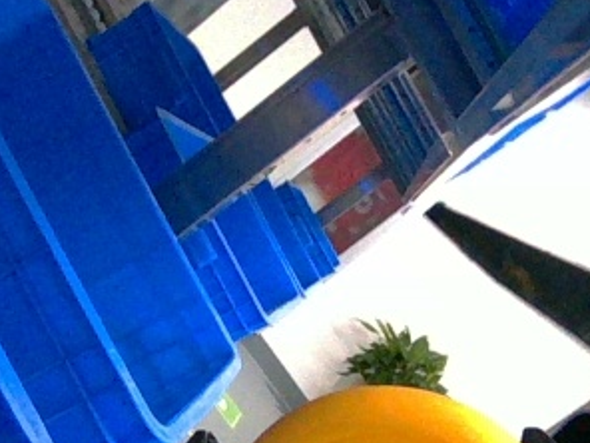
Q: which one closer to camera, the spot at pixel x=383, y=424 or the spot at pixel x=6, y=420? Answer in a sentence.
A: Looking at the spot at pixel x=383, y=424 and the spot at pixel x=6, y=420, what sits nearer the lens is the spot at pixel x=383, y=424.
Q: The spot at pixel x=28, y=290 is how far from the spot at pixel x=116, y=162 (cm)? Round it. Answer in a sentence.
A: The distance from the spot at pixel x=116, y=162 to the spot at pixel x=28, y=290 is 32cm.
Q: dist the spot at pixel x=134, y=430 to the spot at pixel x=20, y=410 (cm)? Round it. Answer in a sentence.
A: The segment joining the spot at pixel x=134, y=430 and the spot at pixel x=20, y=410 has a length of 15cm.
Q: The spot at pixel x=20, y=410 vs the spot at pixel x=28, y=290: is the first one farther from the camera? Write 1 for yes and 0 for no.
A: 0
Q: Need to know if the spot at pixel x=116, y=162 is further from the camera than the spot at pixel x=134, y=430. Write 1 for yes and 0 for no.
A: 1
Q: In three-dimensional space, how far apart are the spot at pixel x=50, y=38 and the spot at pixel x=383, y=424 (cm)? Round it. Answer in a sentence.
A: The vector from the spot at pixel x=50, y=38 to the spot at pixel x=383, y=424 has a length of 77cm.
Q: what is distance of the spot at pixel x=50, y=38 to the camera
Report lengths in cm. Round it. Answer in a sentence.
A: The z-distance from the camera to the spot at pixel x=50, y=38 is 78cm.
